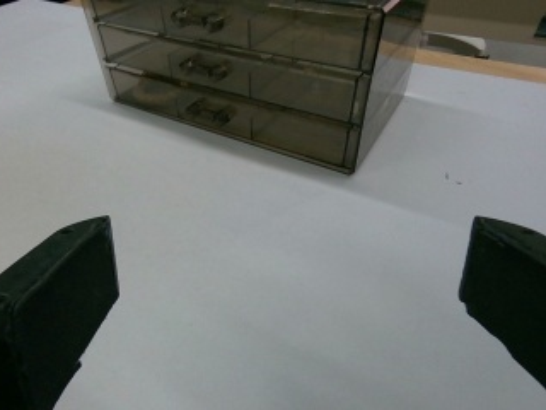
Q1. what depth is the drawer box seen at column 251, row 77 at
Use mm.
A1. 248 mm

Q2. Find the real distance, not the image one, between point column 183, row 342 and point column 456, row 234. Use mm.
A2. 160 mm

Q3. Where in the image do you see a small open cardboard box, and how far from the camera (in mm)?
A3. not in this picture

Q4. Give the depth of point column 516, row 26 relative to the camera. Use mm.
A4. 1187 mm

